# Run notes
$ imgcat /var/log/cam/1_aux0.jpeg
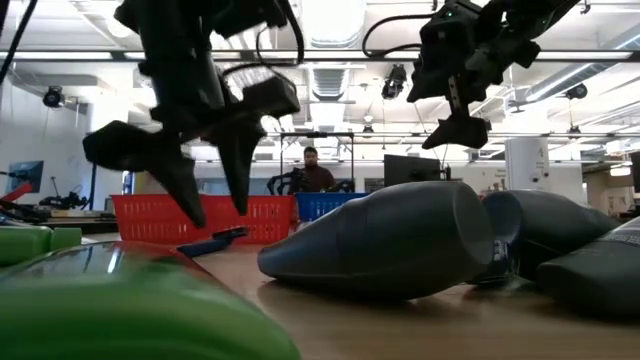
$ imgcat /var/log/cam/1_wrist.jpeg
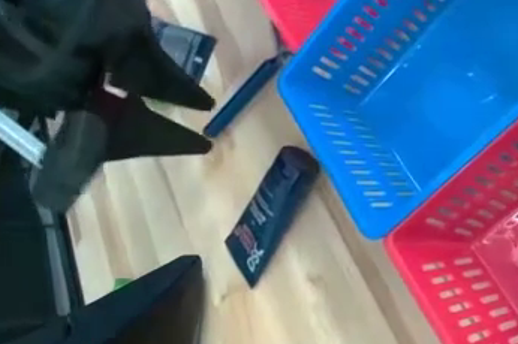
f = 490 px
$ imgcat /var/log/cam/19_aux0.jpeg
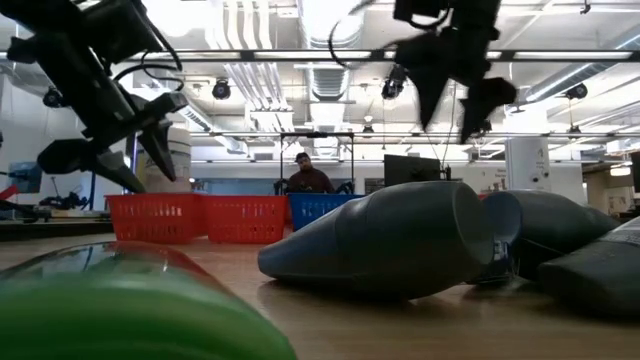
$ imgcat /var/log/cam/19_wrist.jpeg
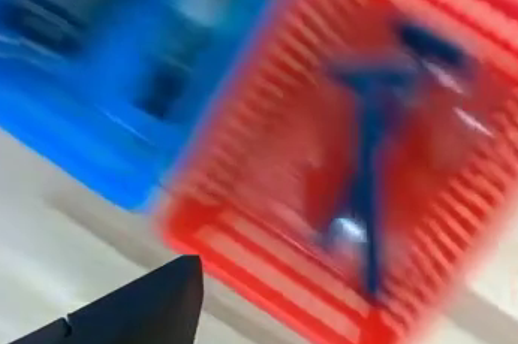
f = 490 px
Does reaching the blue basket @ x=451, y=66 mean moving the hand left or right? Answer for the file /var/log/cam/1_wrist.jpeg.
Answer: Right for the blue basket @ x=451, y=66.
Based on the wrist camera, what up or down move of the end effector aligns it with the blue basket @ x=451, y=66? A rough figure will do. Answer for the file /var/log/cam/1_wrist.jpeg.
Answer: Estimate: 1 in up.
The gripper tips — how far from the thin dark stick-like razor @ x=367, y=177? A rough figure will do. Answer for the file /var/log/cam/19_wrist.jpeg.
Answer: Distance is 5 in.
